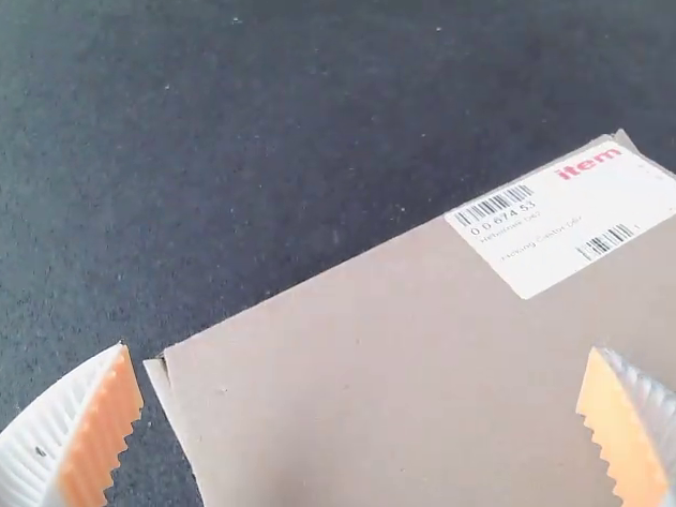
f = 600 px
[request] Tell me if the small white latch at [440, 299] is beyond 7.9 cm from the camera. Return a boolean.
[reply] No small white latch in view, so I can't say.
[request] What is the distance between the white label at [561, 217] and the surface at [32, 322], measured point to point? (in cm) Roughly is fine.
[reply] 25 cm
